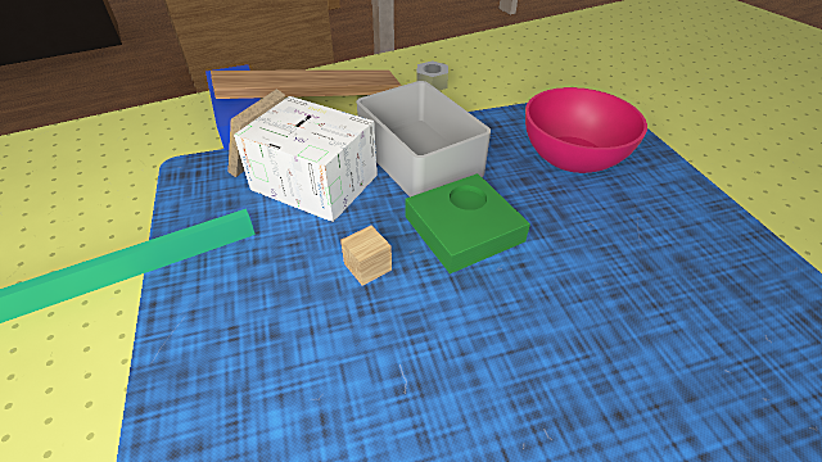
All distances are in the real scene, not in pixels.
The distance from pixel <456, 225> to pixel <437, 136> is 15.7 centimeters.
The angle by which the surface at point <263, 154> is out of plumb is 0°.
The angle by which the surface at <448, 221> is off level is 0°.
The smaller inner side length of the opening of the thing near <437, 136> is 7.6 centimeters.
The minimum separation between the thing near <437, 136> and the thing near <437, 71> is 7.0 centimeters.
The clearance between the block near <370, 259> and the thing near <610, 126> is 18.2 centimeters.
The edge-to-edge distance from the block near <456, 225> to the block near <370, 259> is 3.8 centimeters.
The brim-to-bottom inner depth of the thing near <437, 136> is 4.6 centimeters.
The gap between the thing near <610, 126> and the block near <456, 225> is 6.6 centimeters.
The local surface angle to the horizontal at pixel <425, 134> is 1°.
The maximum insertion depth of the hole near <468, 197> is 0.6 centimeters.
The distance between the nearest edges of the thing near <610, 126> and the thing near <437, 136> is 4.1 centimeters.
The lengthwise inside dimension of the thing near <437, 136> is 11.1 centimeters.
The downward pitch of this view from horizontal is 45°.
